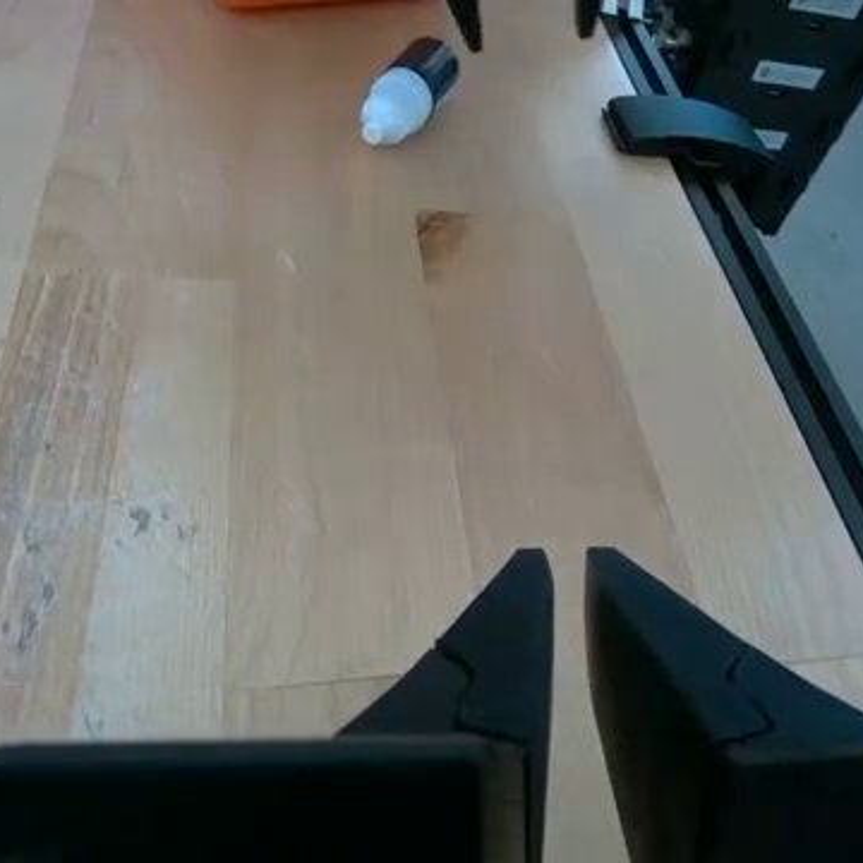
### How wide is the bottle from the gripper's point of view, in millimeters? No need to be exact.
17

